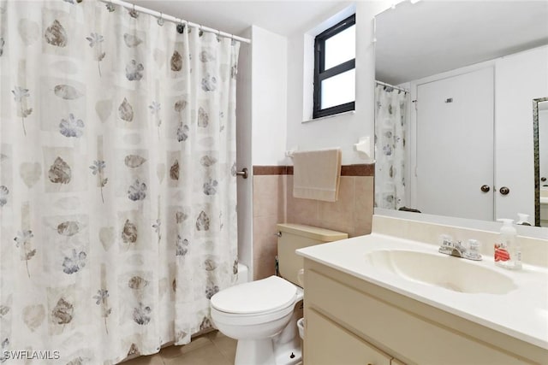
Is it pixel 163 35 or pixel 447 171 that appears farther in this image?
pixel 163 35

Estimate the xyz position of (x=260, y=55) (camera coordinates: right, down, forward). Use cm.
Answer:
(-9, -90, 191)

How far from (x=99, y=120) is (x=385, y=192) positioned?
1552 mm

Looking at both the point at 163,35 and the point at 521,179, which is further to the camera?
the point at 163,35

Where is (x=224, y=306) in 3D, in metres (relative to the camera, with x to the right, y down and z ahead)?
(-0.24, 0.60, 1.30)

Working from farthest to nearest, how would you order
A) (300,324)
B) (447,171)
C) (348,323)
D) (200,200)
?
1. (200,200)
2. (300,324)
3. (447,171)
4. (348,323)

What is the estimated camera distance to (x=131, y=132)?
4.88 ft

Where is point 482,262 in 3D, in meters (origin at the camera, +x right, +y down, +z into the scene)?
(0.76, 0.29, 0.98)

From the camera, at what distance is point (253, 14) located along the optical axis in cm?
173

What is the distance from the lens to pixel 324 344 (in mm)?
1017

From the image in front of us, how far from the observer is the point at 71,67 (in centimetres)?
132

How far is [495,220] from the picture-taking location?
1.03 m

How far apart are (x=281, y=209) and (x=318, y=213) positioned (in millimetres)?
352

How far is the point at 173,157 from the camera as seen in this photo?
1634mm

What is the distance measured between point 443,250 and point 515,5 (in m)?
0.95

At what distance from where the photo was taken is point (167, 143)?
5.32ft

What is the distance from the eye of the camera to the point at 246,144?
1.94 meters

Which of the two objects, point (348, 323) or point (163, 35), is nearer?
point (348, 323)

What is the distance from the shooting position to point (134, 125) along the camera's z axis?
4.91ft

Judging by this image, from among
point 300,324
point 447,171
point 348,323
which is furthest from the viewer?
point 300,324

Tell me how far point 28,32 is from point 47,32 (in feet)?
0.23

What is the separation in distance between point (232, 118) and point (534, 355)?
1.70m

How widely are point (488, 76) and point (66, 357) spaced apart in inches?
89.7
